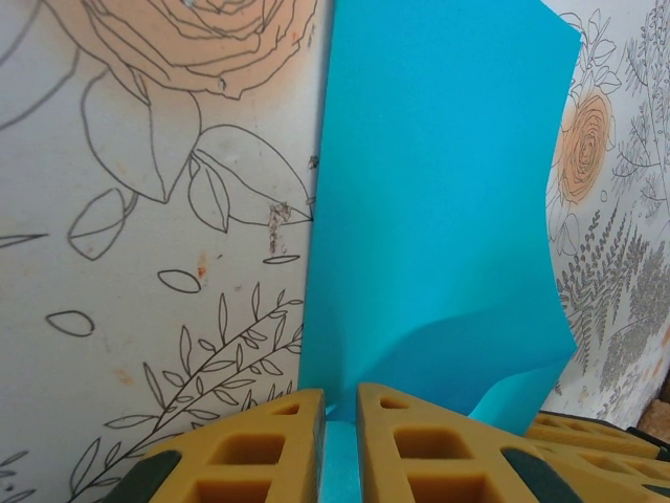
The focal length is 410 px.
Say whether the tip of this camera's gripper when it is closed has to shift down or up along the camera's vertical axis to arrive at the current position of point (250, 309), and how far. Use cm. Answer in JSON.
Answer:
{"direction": "up", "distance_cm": 2.4}

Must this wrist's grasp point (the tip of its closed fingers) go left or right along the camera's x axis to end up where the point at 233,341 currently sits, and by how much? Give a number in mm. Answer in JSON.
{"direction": "left", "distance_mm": 20}

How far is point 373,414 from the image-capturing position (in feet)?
0.246

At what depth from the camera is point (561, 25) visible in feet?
0.380

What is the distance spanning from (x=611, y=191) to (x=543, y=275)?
67 millimetres

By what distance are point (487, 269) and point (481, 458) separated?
73 millimetres

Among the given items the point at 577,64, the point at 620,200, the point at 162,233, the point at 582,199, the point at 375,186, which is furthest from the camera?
the point at 620,200

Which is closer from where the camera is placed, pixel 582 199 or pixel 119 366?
pixel 119 366

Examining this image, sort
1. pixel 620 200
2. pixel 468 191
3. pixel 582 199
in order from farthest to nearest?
1. pixel 620 200
2. pixel 582 199
3. pixel 468 191

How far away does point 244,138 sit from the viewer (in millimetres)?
66

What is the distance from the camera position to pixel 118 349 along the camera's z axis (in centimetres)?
6.2

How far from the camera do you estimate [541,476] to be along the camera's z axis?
0.183 ft

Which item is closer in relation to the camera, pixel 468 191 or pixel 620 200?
pixel 468 191

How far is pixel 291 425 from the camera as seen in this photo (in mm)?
72

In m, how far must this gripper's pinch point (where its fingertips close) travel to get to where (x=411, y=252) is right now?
0.039

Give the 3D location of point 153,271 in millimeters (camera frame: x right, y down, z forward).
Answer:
(-27, 3, 62)

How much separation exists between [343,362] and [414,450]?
0.027 m

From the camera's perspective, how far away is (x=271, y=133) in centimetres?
6.9

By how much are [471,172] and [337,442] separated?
2.96 inches

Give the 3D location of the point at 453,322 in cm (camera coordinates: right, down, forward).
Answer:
(3.6, 2.1, 12.0)

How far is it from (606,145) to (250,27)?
0.158 m

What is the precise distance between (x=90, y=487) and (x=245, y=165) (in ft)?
0.188

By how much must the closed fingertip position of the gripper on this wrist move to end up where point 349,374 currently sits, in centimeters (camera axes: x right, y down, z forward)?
(0.2, -0.6, 0.3)

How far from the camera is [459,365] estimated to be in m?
0.127

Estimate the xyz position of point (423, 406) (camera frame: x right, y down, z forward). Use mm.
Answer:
(18, 29, 78)

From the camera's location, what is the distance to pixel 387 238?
92 millimetres

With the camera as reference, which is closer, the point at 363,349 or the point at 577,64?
the point at 363,349
